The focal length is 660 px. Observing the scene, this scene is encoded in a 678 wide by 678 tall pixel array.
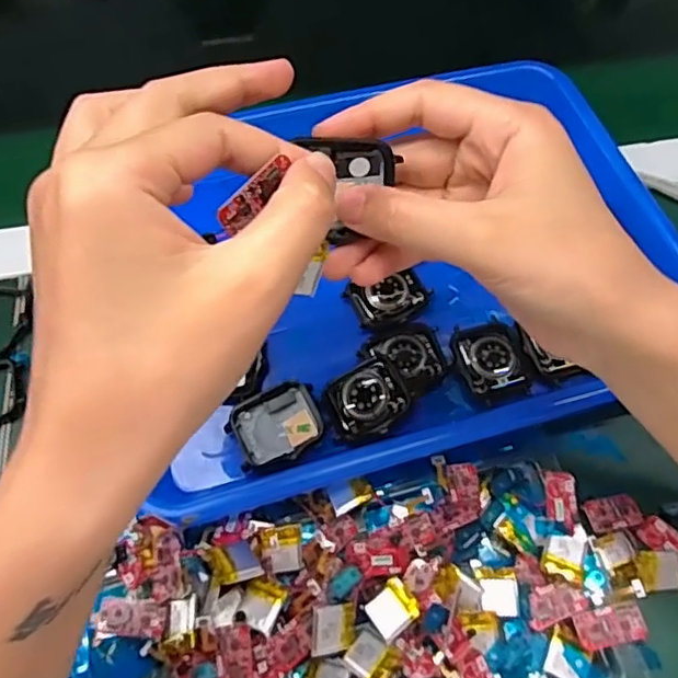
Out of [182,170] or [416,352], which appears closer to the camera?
[182,170]

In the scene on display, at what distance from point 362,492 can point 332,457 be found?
2.4cm

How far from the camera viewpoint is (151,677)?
1.084 feet

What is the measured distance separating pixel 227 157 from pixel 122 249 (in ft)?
0.150

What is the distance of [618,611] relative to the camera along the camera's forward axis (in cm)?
32.2

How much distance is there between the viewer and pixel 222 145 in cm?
18.5

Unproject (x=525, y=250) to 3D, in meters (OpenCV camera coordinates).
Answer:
(0.061, -0.031, 0.215)

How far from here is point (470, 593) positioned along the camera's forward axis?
32.9 cm

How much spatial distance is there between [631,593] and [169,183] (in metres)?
0.279

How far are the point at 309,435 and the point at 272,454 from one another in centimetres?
2.1

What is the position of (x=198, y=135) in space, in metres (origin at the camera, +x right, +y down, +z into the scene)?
(-0.039, -0.058, 0.178)

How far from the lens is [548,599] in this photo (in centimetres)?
32.8

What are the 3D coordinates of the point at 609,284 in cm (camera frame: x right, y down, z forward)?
(9.0, -2.0, 21.9)

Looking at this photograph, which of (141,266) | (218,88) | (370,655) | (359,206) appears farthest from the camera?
(370,655)

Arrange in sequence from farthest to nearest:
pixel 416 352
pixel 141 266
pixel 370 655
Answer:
pixel 416 352 → pixel 370 655 → pixel 141 266

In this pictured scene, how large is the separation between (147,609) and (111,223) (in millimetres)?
222

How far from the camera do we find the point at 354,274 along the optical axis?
0.795ft

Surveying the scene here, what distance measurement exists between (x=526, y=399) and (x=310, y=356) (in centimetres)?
11.8

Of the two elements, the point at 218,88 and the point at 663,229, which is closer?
the point at 218,88

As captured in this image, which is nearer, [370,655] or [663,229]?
[370,655]

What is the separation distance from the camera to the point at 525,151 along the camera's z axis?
0.723 feet

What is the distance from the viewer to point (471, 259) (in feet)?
0.711

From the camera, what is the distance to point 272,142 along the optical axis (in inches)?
7.75
